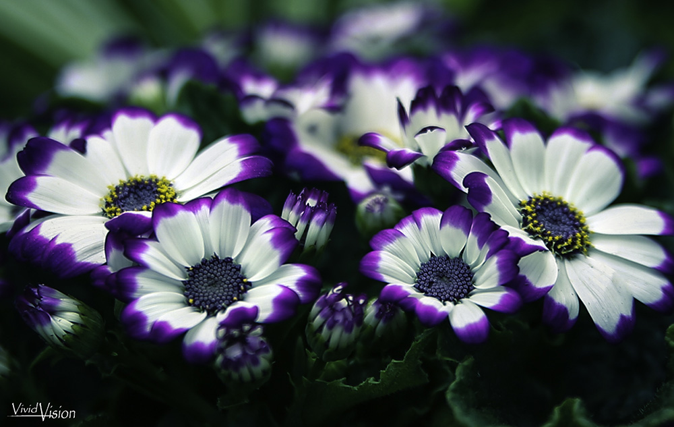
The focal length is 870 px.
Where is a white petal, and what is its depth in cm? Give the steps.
Pixel: (600, 293)
Edges: (576, 256), (622, 332)
Apparent size = √((622 - 576)² + (332 - 256)²) = 89 px
True size ≈ 1.5 cm
Depth = focal length · true size / apparent size = 870 · 1.5 / 89 = 14.7 cm
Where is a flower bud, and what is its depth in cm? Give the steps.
Pixel: (61, 320)
Edges: (19, 295), (98, 344)
Apparent size = √((98 - 19)² + (344 - 295)²) = 93 px
True size ≈ 1.5 cm
Depth = focal length · true size / apparent size = 870 · 1.5 / 93 = 14.0 cm
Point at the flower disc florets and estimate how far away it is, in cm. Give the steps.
Pixel: (137, 195)
Edges: (103, 205), (172, 186)
Apparent size = √((172 - 103)² + (205 - 186)²) = 72 px
True size ≈ 1.3 cm
Depth = focal length · true size / apparent size = 870 · 1.3 / 72 = 15.7 cm
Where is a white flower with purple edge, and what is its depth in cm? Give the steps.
Pixel: (118, 183)
Edges: (11, 241), (249, 136)
Apparent size = √((249 - 11)² + (241 - 136)²) = 260 px
True size ≈ 4.6 cm
Depth = focal length · true size / apparent size = 870 · 4.6 / 260 = 15.4 cm
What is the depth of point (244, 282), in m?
0.143
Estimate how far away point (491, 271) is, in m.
0.141
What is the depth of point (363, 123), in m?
0.201
